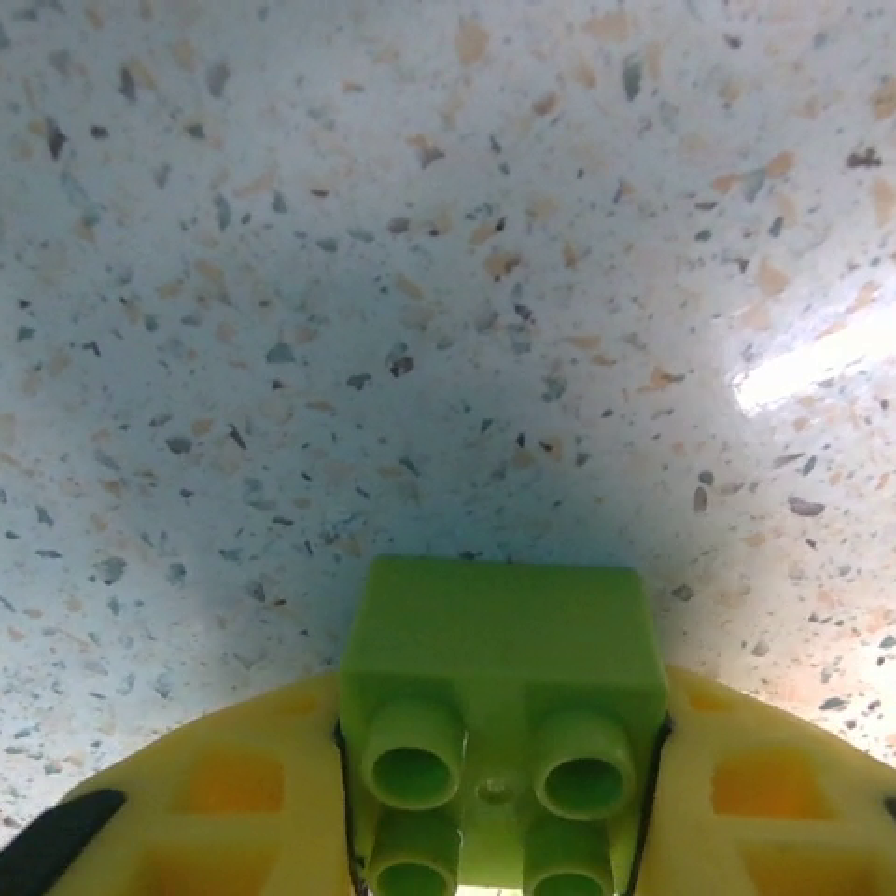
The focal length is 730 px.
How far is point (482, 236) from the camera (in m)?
0.069
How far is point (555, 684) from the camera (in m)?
0.071
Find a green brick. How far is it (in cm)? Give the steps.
Location: (503, 689)
Opposite edges: (340, 726), (659, 726)
Size in pixels = 659 - 340 = 319 px
Physical size ~ 3.2 cm
Depth = focal length * physical size / size in pixels = 730 * 3.2 / 319 = 7.3 cm
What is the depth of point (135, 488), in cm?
8.3
